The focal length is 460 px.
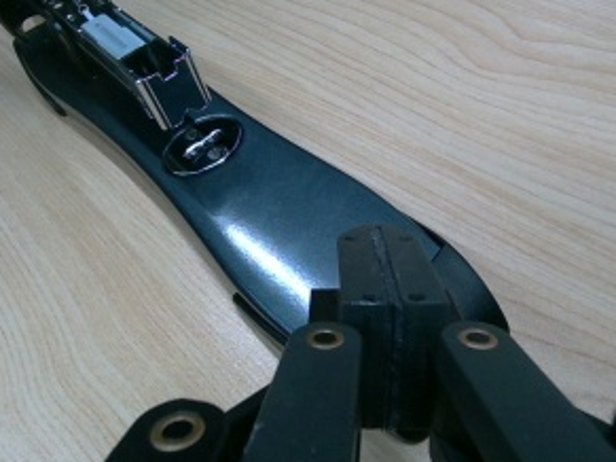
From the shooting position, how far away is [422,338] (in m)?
0.072

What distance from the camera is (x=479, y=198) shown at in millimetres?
141

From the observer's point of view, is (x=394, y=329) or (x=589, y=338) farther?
(x=589, y=338)

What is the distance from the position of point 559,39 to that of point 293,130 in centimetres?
11.2

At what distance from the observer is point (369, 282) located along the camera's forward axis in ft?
0.254

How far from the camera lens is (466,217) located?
0.453 ft

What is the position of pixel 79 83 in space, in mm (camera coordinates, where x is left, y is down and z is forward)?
(89, -57, 184)

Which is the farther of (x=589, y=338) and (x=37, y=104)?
(x=37, y=104)

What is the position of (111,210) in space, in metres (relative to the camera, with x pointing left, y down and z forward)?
(0.069, -0.007, 0.167)

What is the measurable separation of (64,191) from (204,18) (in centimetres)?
11.3

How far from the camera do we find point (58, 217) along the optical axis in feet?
0.559

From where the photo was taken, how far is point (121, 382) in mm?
129

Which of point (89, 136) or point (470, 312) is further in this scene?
point (89, 136)

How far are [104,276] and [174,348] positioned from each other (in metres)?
0.038

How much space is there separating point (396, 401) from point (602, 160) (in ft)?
0.376

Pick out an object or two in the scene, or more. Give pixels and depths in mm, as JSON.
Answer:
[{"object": "metal staple channel", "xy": [128, 49], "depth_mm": 141}, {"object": "round anvil plate", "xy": [202, 147], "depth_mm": 154}]

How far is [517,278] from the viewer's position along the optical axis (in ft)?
0.406

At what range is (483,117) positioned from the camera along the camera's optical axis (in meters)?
0.160
